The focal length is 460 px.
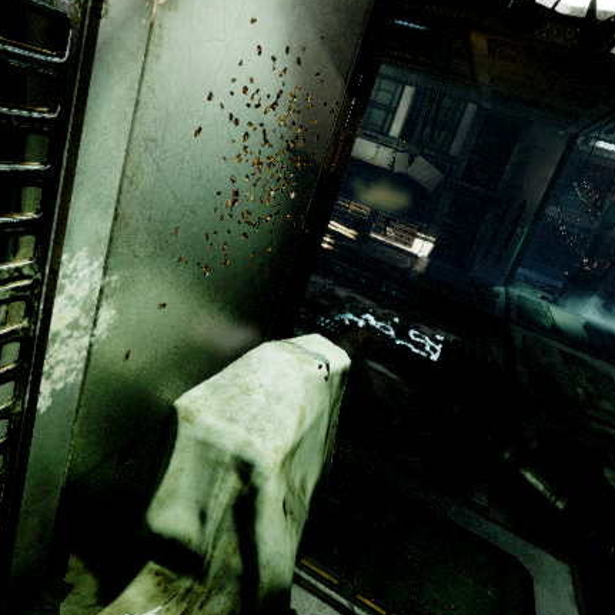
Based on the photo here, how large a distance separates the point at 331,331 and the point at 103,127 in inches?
218

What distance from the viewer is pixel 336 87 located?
2364 mm

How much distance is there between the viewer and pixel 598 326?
1153 centimetres

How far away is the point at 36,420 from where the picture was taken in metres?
1.41

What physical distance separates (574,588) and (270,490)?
2.14 metres

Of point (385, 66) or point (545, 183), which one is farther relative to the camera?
point (545, 183)

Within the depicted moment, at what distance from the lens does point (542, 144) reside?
11.3m

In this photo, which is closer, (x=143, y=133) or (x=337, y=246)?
(x=143, y=133)

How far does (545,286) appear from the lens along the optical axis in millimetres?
15069

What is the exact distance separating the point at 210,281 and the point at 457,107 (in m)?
12.0

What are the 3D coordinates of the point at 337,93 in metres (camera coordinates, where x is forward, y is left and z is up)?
(2.41, -0.17, 1.19)

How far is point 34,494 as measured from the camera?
1.57 metres

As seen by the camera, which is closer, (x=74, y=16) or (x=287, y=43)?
(x=74, y=16)

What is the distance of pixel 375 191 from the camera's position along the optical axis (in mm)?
13168

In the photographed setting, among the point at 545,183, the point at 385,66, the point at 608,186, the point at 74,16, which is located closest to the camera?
the point at 74,16

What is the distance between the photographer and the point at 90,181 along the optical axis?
118 cm

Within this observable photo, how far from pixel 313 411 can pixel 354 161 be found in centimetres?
1238

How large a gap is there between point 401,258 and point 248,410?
1092cm

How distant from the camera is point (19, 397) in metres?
1.35

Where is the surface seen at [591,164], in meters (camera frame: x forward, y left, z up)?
(14.02, -9.11, 4.59)

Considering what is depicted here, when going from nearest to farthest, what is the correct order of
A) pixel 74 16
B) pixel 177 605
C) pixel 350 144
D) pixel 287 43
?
pixel 74 16 < pixel 177 605 < pixel 287 43 < pixel 350 144

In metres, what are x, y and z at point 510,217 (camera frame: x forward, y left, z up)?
(12.08, -5.50, 2.47)

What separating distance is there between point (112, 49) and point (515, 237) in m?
12.8
